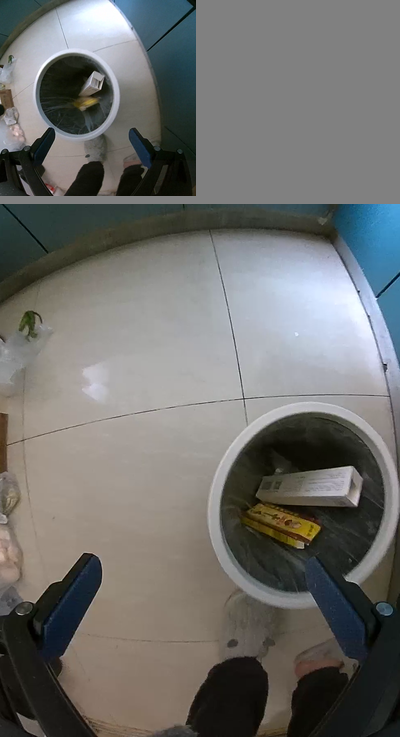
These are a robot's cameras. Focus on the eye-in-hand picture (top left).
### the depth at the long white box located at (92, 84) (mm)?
Close to 230 mm.

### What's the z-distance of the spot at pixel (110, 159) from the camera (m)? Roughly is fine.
Estimated at 0.49 m.

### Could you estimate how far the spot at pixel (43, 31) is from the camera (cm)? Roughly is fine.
43 cm, roughly.

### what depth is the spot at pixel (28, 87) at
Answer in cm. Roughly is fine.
Roughly 50 cm from the viewpoint.

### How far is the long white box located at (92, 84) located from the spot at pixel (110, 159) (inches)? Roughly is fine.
I get 20 in.

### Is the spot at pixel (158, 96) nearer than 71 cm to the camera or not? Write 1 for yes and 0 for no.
1

